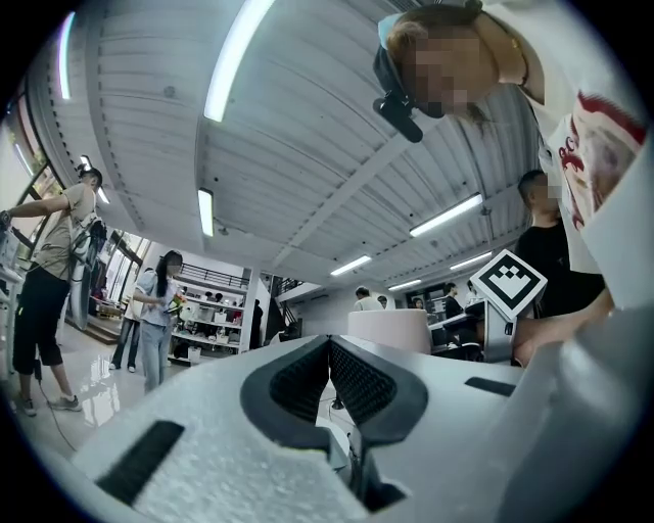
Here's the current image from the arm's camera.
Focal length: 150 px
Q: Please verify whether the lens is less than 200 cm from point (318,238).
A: No
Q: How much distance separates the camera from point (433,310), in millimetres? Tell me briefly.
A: Measured from the camera, point (433,310) is 5384 mm away.
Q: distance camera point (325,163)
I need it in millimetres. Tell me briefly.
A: Looking through the camera, point (325,163) is about 1753 mm away.
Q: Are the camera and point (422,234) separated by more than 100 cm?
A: Yes
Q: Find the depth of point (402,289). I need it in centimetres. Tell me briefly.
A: Looking through the camera, point (402,289) is about 592.4 cm away.
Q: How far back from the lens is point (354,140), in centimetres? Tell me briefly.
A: Point (354,140) has a depth from the camera of 147.9 cm.
